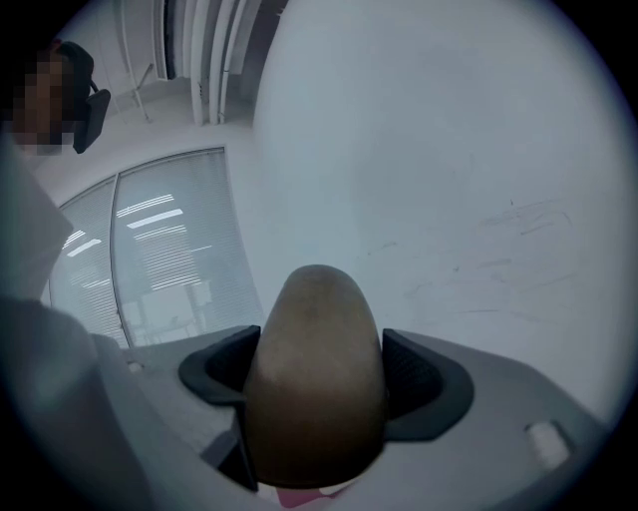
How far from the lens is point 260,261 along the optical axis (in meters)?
1.036

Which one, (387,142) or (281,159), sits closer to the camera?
(387,142)

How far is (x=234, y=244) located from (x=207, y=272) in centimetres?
27.8

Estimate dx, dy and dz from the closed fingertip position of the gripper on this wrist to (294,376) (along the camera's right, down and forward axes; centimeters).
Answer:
(-0.4, 0.0, -5.2)

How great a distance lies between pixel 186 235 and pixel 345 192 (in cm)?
112.2

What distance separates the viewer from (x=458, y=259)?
0.202 meters

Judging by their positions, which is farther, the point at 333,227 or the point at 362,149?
the point at 333,227

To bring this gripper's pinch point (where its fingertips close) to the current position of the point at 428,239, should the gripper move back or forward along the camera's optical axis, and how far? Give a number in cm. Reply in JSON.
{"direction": "forward", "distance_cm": 13.6}

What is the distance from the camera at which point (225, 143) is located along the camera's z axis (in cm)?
104.7

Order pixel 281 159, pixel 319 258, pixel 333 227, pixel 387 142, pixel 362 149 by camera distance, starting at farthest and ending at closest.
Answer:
1. pixel 281 159
2. pixel 319 258
3. pixel 333 227
4. pixel 362 149
5. pixel 387 142

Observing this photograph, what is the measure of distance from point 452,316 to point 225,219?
128.7 centimetres

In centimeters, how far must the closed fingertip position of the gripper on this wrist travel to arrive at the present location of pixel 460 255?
26.1

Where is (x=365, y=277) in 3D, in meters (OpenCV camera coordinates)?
(0.128, 0.066, 0.414)

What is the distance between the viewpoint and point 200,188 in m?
0.941

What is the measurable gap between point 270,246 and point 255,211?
298 mm

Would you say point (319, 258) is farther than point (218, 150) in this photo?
No

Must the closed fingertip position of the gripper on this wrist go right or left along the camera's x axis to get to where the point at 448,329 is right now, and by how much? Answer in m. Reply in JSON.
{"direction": "right", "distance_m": 0.263}

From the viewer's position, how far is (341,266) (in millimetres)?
498

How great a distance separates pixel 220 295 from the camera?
908mm

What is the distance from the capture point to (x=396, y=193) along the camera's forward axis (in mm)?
274

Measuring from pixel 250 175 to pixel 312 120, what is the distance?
902mm

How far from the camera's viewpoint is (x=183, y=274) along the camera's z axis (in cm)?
82.4

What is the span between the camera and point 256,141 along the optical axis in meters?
1.088

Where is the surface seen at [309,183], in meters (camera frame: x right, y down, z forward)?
(-0.040, -0.272, 0.540)

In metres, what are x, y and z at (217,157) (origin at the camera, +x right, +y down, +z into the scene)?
(-0.886, -0.847, 1.024)

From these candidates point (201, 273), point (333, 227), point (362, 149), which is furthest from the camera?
point (201, 273)

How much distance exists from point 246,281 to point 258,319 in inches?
11.14
